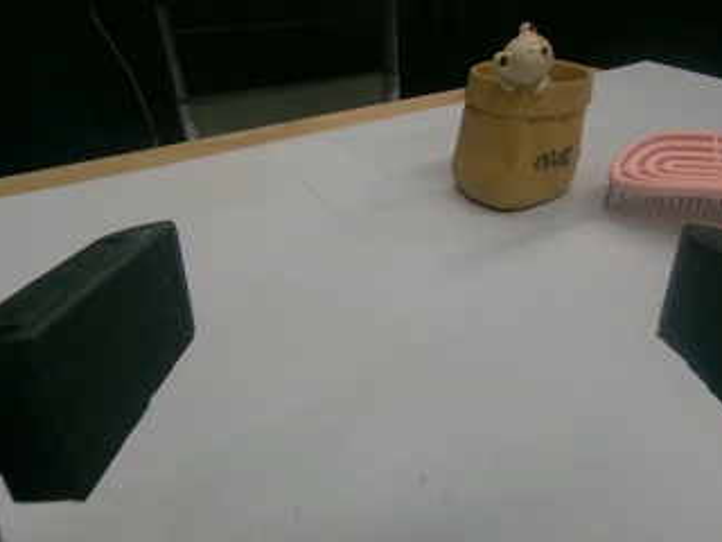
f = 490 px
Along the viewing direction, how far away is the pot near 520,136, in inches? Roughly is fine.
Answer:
Roughly 11 inches.
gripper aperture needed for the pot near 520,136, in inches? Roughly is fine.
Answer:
About 3 inches.
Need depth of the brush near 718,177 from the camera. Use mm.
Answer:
That's 281 millimetres.
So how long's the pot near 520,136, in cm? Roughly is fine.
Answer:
Somewhere around 10 centimetres.
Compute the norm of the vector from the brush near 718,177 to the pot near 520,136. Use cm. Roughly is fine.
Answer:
I get 12 centimetres.
